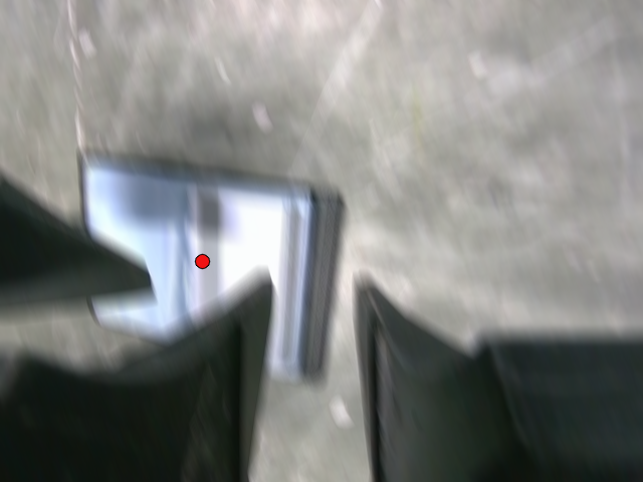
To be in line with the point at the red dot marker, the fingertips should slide 6.4 cm left.
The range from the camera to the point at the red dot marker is 21.0 cm.
